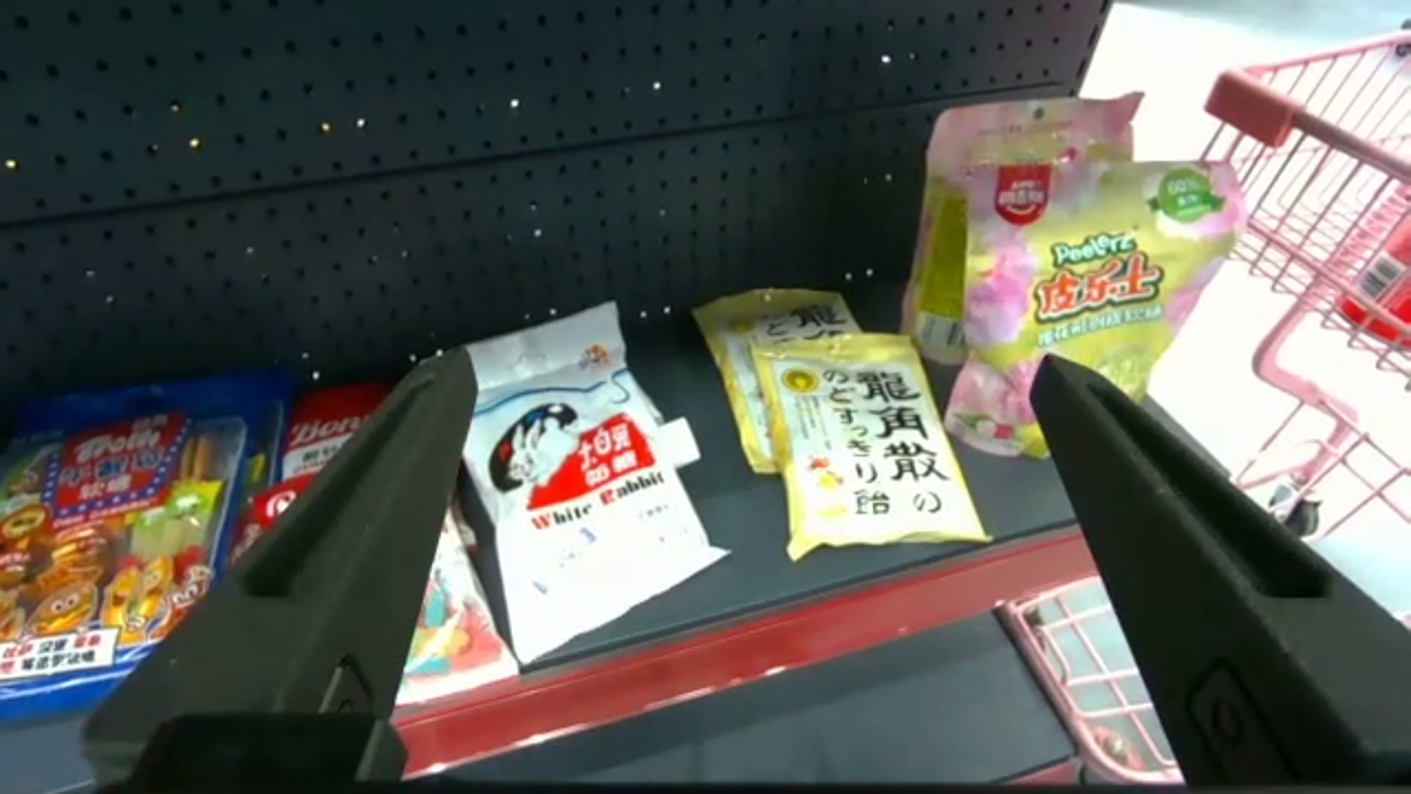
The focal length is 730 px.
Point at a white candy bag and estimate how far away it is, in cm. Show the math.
Position in the image: (600, 532)
Edges: (487, 509), (655, 432)
Apparent size = sqrt((655 - 487)**2 + (509 - 432)**2) = 185 px
Real size ~ 12.0 cm
Depth = focal length * real size / apparent size = 730 * 12.0 / 185 = 47.4 cm
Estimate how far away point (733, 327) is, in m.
0.611
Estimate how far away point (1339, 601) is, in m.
0.079
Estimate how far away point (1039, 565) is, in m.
0.503
